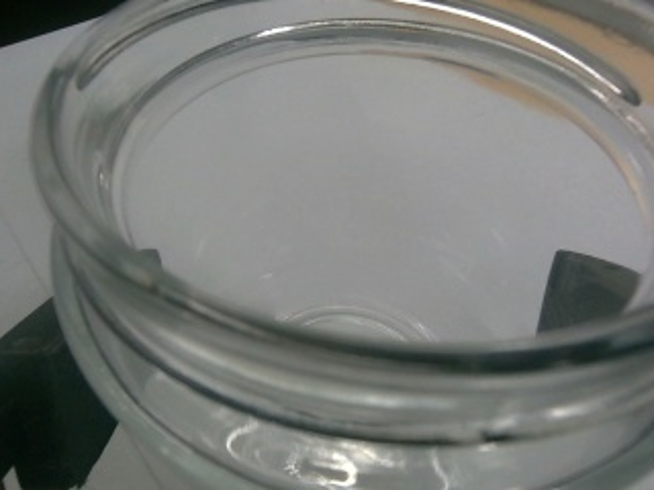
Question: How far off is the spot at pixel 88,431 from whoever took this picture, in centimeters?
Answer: Roughly 6.5 cm.

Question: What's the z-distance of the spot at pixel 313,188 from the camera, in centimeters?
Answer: About 25.0 cm.

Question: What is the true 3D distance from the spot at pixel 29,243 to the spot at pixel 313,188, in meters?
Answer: I'd say 0.153 m.

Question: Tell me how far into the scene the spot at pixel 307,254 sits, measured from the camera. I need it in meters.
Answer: Somewhere near 0.235 m.

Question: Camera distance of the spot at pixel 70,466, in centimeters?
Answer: About 6.0 cm.

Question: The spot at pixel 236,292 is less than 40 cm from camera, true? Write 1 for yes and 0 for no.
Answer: 1

